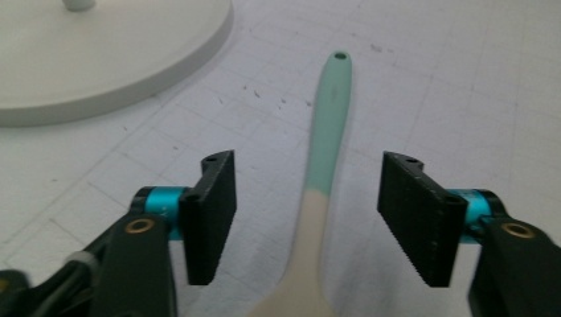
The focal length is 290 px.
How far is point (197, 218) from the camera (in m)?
0.070
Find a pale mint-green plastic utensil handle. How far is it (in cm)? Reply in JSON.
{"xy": [334, 87], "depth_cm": 16.9}
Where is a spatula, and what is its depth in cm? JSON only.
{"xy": [297, 300], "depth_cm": 10.4}
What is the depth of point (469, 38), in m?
0.212
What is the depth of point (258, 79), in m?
0.178
